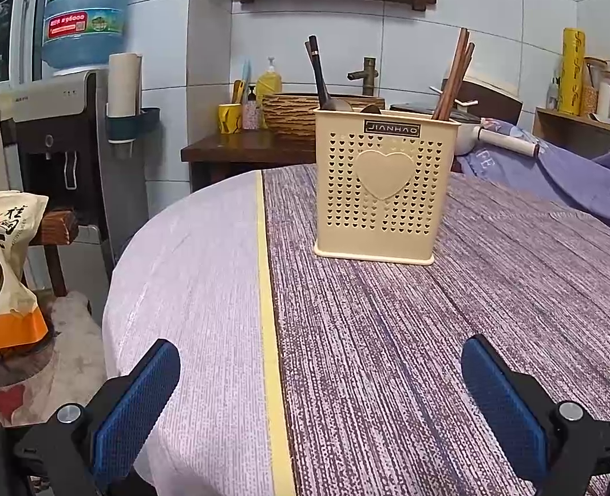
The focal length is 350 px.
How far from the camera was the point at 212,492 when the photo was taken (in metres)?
0.147

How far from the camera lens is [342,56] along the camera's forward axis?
3.929 feet

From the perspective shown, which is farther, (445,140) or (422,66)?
(422,66)

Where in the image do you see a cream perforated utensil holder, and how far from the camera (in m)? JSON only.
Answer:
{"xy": [383, 189], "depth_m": 0.337}

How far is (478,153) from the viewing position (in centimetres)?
89.3

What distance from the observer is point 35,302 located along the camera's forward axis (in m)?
0.361

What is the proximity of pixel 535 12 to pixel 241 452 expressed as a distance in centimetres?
169.4

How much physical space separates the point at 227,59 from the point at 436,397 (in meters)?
1.352

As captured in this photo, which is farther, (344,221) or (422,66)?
(422,66)

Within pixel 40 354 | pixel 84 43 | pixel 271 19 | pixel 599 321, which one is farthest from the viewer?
pixel 271 19

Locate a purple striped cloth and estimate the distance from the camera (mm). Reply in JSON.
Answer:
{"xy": [437, 340], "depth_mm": 257}

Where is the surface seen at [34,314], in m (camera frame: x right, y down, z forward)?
(-0.356, 0.089, 0.353)

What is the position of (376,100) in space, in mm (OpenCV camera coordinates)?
(207, -432, 948)

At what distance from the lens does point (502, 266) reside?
362 mm

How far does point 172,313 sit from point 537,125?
60.55 inches

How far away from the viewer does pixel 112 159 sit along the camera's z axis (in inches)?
33.22

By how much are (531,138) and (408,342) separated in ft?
2.907

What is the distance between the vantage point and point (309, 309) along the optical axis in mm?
297

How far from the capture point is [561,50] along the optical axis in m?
1.034
